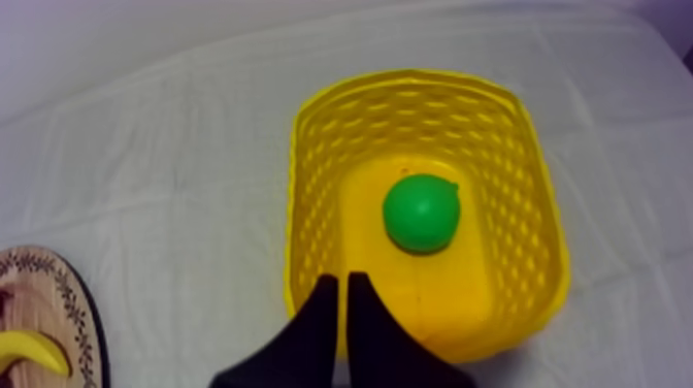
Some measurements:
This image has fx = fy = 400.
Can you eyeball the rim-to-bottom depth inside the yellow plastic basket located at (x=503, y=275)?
~10 centimetres
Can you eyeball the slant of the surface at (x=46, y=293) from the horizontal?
~8 degrees
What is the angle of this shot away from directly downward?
~29 degrees
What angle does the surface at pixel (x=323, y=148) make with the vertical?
~12 degrees
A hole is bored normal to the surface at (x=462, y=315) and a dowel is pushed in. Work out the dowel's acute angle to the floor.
~85 degrees
